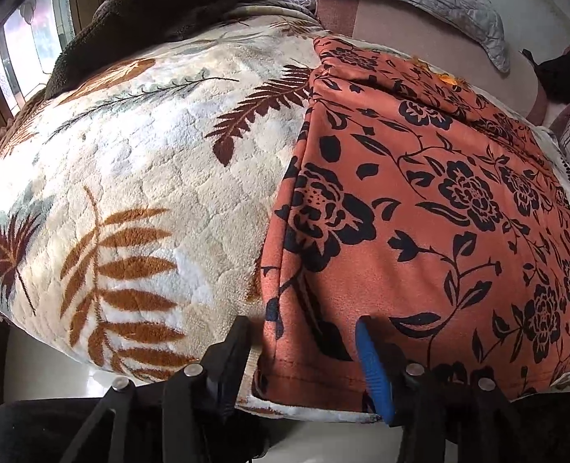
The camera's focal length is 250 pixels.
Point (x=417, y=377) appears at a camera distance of 6 cm.
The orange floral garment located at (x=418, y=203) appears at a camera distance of 15 cm.
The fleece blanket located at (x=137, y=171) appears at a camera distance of 14 cm.
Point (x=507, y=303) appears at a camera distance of 12 cm.
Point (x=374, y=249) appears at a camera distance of 13 cm.
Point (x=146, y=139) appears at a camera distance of 16 cm.
